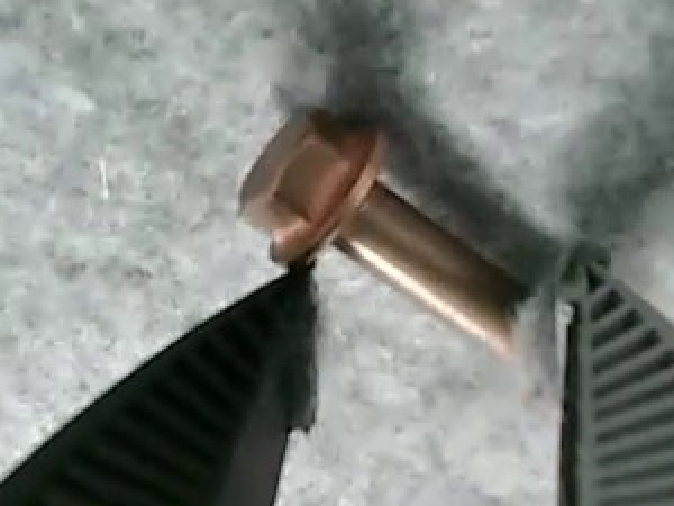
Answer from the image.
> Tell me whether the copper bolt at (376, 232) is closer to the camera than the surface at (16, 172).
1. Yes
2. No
1.
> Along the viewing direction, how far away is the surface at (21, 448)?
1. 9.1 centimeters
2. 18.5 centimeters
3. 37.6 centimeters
2.
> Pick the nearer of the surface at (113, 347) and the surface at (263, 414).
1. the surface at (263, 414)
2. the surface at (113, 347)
1.
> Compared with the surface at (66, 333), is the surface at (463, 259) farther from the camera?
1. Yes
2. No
2.
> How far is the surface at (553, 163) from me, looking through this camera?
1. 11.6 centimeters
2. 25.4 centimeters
1.
